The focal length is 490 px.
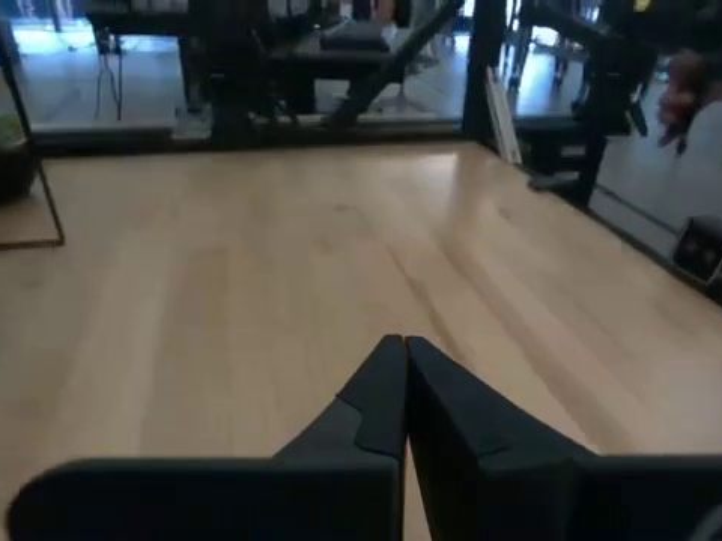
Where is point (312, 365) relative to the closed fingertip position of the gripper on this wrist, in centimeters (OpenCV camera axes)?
(-4.0, 3.9, 19.4)

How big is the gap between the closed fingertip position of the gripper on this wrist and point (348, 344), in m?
0.215

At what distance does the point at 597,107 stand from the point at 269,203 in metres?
0.577

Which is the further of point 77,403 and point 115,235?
point 115,235

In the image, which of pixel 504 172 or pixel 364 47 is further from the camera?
pixel 364 47

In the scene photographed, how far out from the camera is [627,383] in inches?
11.69

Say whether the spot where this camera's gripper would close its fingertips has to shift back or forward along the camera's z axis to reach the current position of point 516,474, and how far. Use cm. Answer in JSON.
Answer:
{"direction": "back", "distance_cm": 6.2}

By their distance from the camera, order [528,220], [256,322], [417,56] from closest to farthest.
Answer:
[256,322]
[528,220]
[417,56]

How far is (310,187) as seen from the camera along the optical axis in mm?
567

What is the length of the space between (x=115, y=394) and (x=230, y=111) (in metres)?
0.493

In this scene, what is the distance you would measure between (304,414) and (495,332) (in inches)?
5.77

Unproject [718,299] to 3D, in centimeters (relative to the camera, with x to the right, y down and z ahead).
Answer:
(28.2, 2.3, 38.1)

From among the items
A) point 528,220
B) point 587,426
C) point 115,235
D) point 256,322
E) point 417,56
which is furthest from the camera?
point 417,56

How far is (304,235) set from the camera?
1.507 ft

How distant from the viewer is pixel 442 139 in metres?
0.754

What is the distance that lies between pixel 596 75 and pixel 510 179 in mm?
302

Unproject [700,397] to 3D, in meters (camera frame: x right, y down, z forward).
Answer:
(0.203, 0.076, 0.288)

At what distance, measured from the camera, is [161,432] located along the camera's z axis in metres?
0.254

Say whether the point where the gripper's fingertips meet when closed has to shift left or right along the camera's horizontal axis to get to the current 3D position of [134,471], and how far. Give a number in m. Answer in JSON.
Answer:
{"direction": "left", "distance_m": 0.026}

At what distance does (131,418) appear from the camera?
262 mm

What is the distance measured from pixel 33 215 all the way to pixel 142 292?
0.201 m

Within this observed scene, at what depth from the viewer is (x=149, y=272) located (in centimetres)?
39.5

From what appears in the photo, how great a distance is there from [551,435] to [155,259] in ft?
1.331

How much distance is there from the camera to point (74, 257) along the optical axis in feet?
1.346

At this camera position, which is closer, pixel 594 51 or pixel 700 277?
pixel 700 277

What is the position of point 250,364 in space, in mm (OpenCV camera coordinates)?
(-69, 58, 302)

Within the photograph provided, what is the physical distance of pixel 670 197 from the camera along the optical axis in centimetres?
268.2
